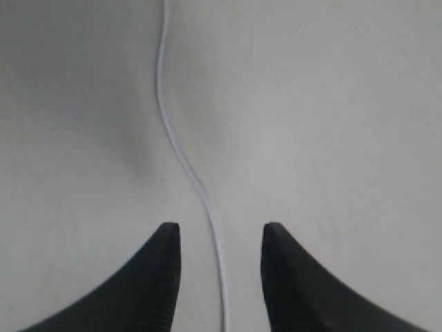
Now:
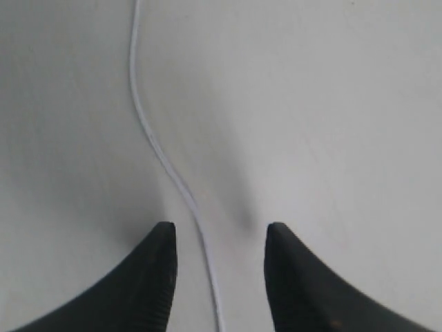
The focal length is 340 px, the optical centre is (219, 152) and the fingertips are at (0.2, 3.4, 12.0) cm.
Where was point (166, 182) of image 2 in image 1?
[184, 180]
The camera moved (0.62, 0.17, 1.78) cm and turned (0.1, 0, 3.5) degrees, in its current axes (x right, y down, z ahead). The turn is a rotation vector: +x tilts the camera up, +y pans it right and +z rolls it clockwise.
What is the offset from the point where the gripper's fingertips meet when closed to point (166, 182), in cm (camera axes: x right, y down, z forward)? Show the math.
Same point in image 1: (184, 180)
Lens distortion: small
With the camera's turn undone = (184, 180) rotated by (-0.1, 0, -3.5) degrees = (186, 183)
Shift in x = 186 - 166 = 20 px
Pixels from centre = 186 - 219 = -33 px
Depth = (focal length * move right - pixels from centre * move ahead) / shift = (340 * 0.62 - (-33) * 1.78) / 20 = (210.8 - (-58.74)) / 20 = 269.54 / 20 = 13.5 cm
Right of the camera = (x - centre x) * depth / focal length = (166 - 219) * 13.5 / 340 = -2.1 cm
Down from the camera = (y - centre y) * depth / focal length = (182 - 152) * 13.5 / 340 = 1.2 cm
From the fingertips = (right, down, depth) - fingertips = (-2.1, 1.2, 13.5) - (0.2, 3.4, 12.0) = (-2.3, -2.2, 1.5) cm
Between the fingers? no
